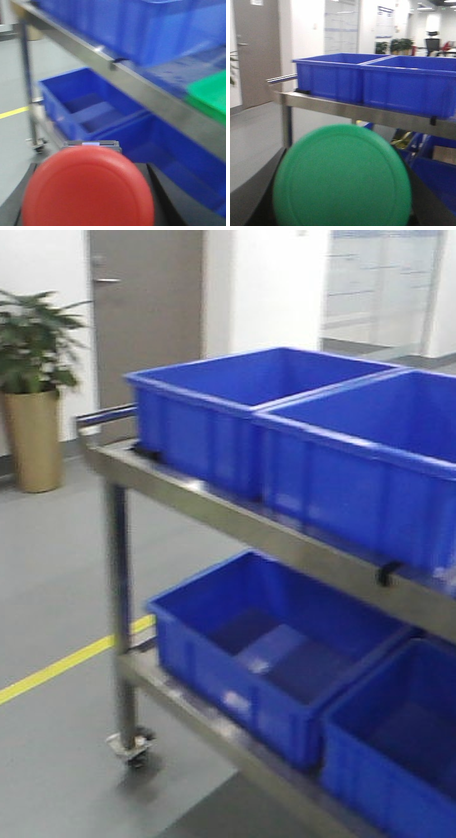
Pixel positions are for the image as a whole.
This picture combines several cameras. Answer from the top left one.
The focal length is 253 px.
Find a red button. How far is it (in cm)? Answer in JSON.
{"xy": [88, 197], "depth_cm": 7.9}
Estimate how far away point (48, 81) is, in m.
1.24
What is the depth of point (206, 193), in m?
0.90
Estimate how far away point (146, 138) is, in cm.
108.6
